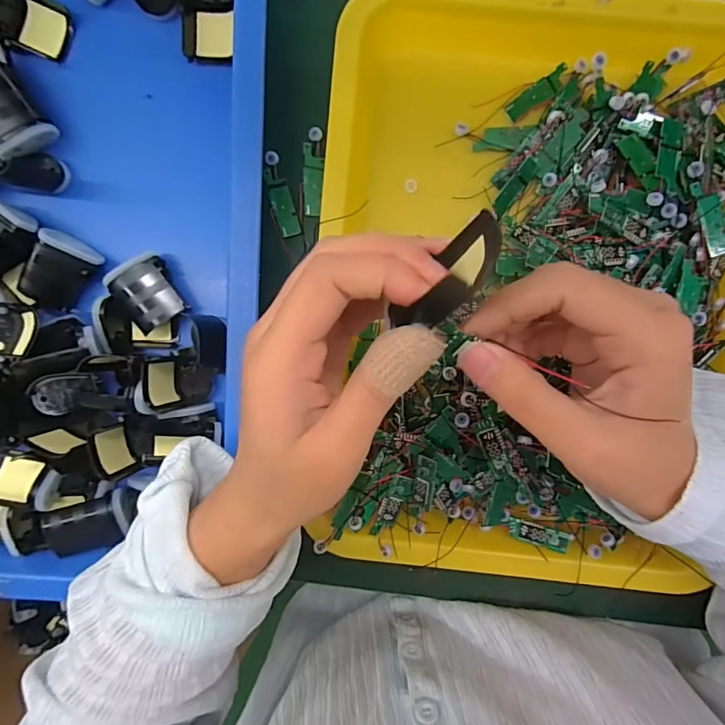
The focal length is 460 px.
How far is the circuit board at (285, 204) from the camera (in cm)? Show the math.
Edges: (269, 168), (290, 239)
Physical size: about 4.7 cm
Apparent size = sqrt((290 - 269)^2 + (239 - 168)^2) = 74 px
Distance from the camera = focal length * physical size / apparent size = 460 * 4.7 / 74 = 29.2 cm
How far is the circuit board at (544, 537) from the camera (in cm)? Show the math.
Edges: (506, 525), (569, 545)
Physical size: about 4.0 cm
Apparent size = sqrt((569 - 506)^2 + (545 - 525)^2) = 66 px
Distance from the camera = focal length * physical size / apparent size = 460 * 4.0 / 66 = 27.9 cm
